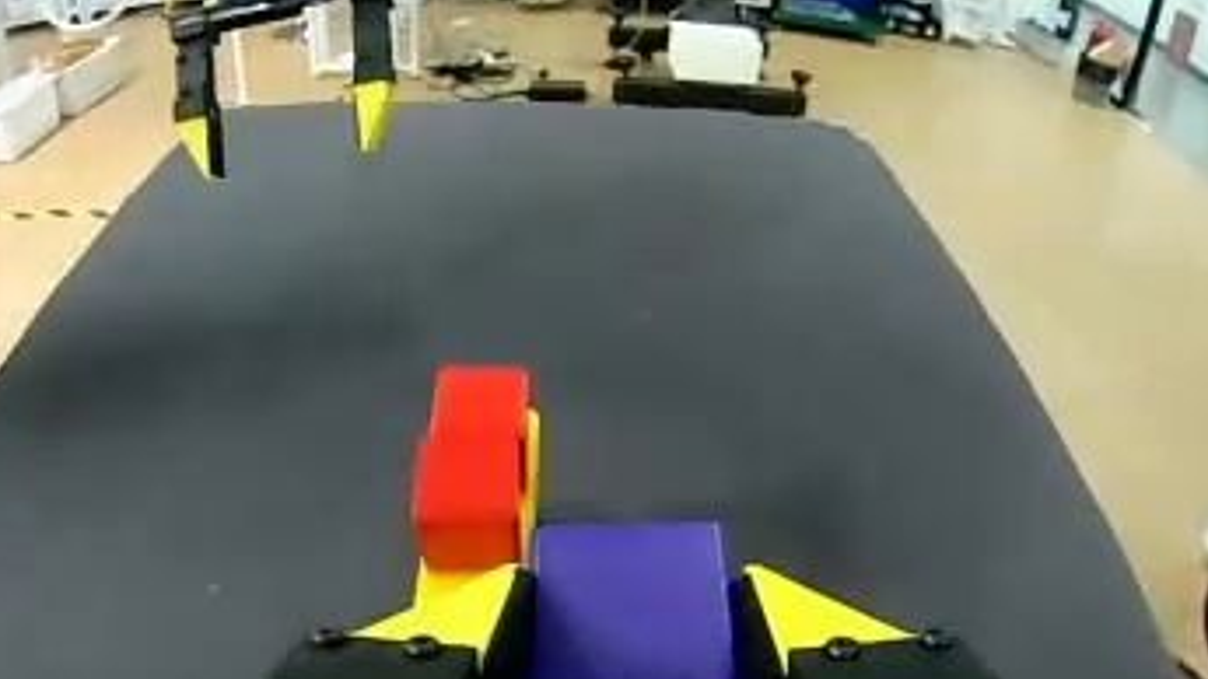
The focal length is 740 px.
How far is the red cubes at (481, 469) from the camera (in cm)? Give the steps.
Real size ≈ 3.5 cm
Edges: (414, 469), (533, 469)
Size in pixels = 533 − 414 = 119 px
Depth = focal length × real size ÷ size in pixels = 740 × 3.5 ÷ 119 = 21.8 cm
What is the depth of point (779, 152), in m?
0.672
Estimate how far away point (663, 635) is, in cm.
9.2
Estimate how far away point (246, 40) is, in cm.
306.7
